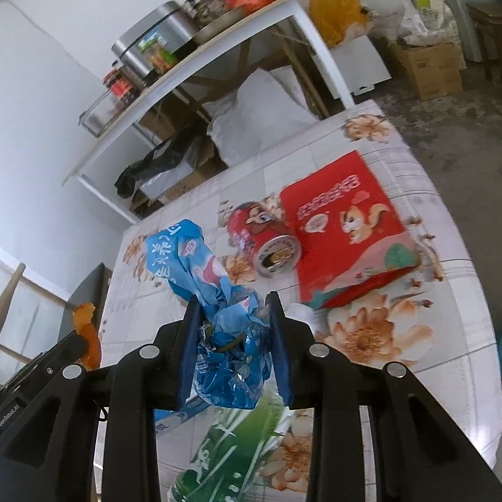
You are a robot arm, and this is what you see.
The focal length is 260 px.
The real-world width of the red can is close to 59mm.
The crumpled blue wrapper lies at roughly 102mm from the camera.
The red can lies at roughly 276mm from the camera.
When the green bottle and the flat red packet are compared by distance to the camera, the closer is the green bottle.
